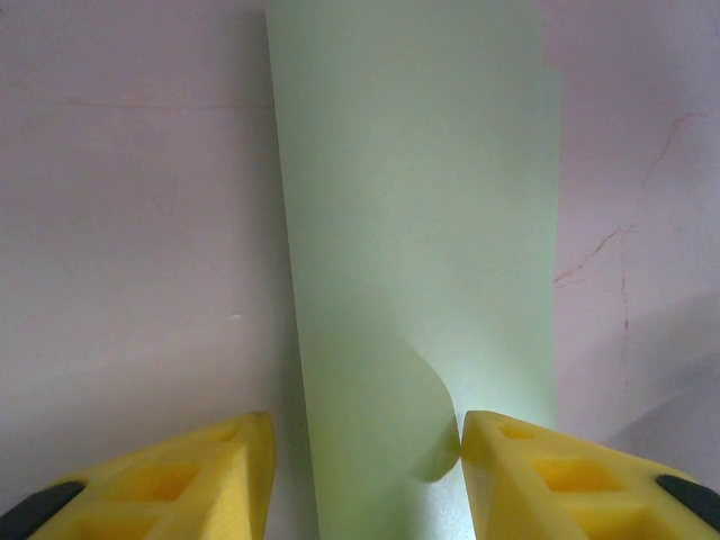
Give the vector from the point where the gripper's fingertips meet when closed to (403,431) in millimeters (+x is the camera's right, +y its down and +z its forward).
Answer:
(10, 8, 22)

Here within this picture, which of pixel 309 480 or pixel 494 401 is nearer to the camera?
pixel 309 480

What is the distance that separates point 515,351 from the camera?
0.134 metres

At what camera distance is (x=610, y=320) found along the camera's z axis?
155mm

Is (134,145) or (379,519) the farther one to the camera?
(379,519)

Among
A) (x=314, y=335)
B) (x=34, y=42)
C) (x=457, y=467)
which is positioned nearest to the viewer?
(x=34, y=42)

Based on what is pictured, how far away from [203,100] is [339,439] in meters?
0.081

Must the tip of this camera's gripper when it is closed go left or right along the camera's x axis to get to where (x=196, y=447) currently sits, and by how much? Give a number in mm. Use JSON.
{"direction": "left", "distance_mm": 30}

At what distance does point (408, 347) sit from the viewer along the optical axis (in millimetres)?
115

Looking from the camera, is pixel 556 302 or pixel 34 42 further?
pixel 556 302

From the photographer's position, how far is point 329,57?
0.096 m

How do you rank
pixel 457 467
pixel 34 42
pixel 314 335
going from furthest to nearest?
pixel 457 467 → pixel 314 335 → pixel 34 42

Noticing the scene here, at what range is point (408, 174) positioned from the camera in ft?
0.359

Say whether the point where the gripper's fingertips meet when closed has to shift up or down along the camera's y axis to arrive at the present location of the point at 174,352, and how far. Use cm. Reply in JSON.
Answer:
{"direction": "up", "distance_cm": 1.8}

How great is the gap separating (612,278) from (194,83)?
14.4 cm

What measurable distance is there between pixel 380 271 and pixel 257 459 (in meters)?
0.050

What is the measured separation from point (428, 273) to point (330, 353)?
33 millimetres

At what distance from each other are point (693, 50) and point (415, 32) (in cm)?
12.5

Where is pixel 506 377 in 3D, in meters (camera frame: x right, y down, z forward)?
(0.044, 0.033, 0.134)

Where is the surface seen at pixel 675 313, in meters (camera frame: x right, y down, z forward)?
(0.126, 0.018, 0.176)

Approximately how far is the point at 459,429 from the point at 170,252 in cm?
9.3

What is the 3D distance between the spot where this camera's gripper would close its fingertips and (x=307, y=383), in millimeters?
18

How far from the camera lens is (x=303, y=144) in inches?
3.78

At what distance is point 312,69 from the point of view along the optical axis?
3.73 inches

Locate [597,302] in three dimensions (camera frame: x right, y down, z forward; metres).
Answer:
(0.081, 0.011, 0.151)

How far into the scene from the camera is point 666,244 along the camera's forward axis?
0.548 ft

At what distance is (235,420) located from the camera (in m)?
0.086
